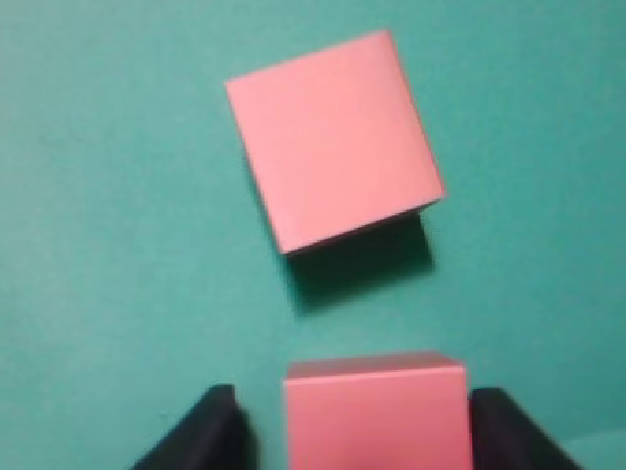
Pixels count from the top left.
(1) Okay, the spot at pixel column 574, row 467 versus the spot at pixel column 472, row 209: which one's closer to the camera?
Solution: The spot at pixel column 574, row 467
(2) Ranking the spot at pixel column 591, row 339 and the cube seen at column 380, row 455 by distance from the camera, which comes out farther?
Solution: The spot at pixel column 591, row 339
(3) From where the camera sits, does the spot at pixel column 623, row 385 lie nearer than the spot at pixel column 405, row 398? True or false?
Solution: False
